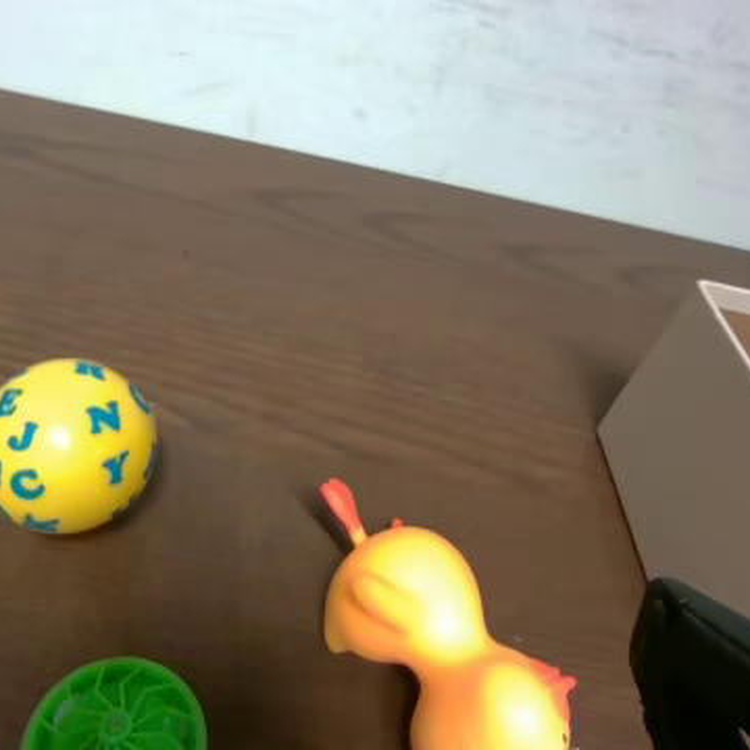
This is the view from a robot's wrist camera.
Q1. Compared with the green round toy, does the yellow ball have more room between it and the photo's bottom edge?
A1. yes

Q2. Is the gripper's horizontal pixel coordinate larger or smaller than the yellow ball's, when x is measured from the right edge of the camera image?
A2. smaller

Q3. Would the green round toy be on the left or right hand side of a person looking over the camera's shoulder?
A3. left

